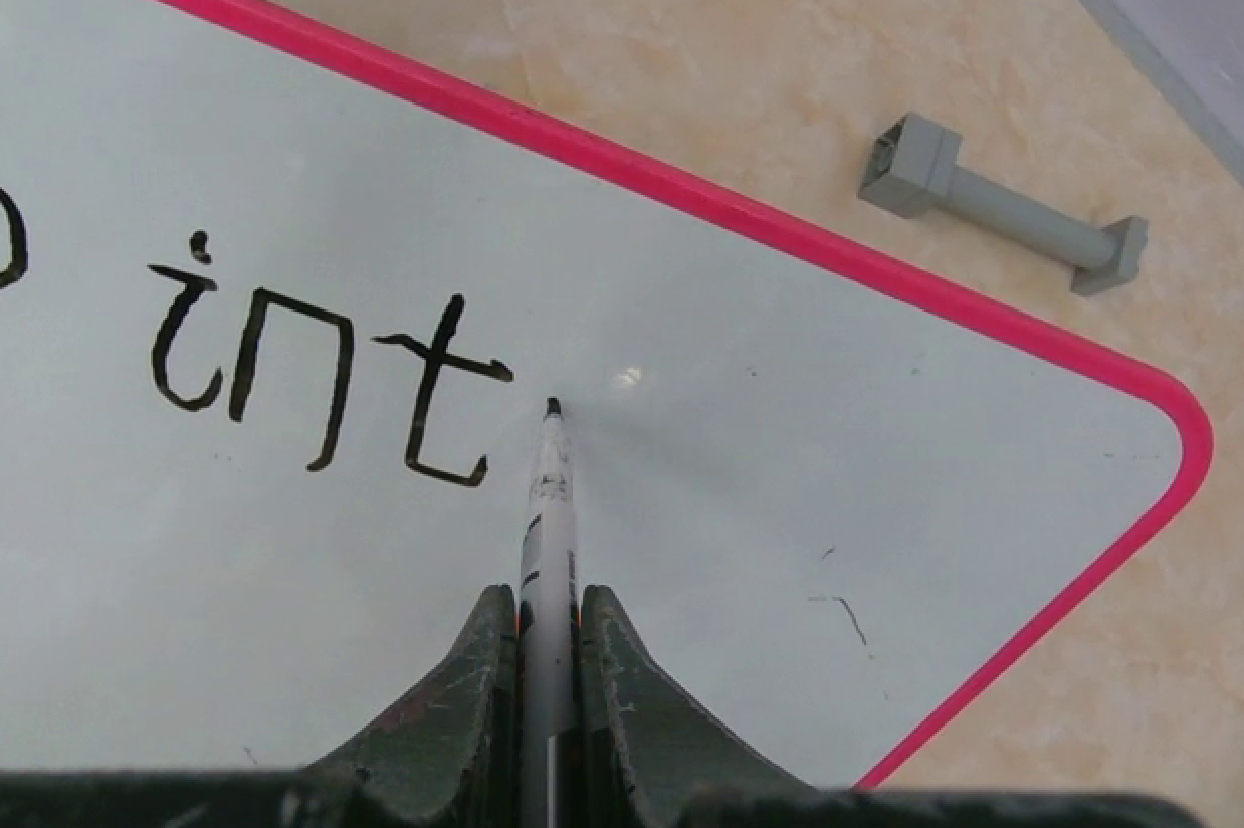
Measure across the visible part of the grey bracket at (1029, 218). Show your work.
Real size ≈ 14.1 cm
Edges: (872, 149), (1139, 267)
Apparent size = √((1139 − 872)² + (267 − 149)²) = 292 px
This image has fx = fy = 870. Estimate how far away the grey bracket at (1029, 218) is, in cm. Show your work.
Distance from the camera = focal length × real size / apparent size = 870 × 14.1 / 292 = 42.0 cm
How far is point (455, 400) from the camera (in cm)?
19.2
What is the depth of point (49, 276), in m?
0.181
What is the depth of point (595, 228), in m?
0.165
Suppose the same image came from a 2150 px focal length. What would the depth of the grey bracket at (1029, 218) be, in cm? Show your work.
Distance from the camera = focal length × real size / apparent size = 2150 × 14.1 / 292 = 103.8 cm
